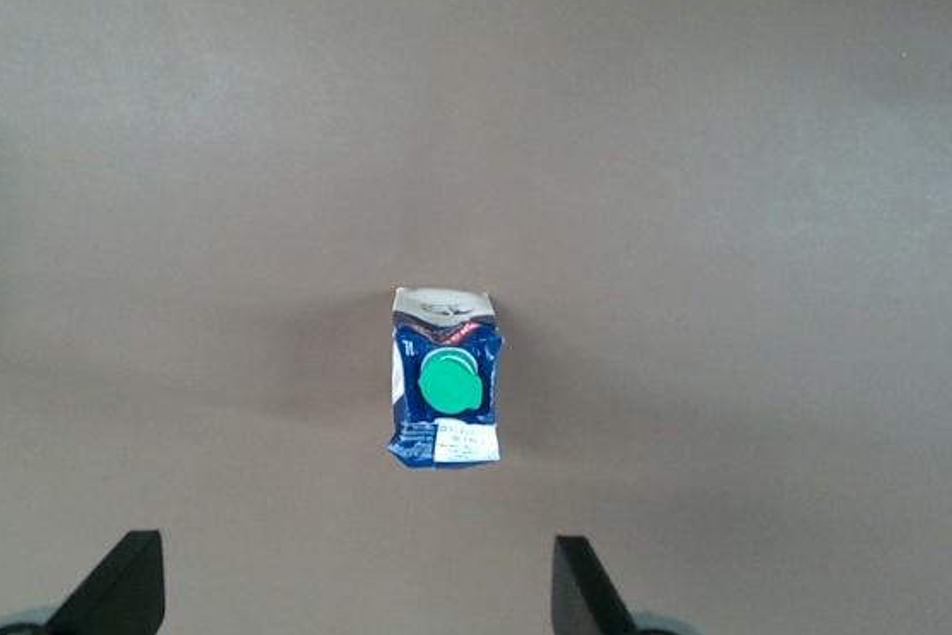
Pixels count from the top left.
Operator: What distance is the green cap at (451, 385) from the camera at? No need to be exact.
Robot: 35 centimetres
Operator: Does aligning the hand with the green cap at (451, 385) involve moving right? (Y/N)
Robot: Y
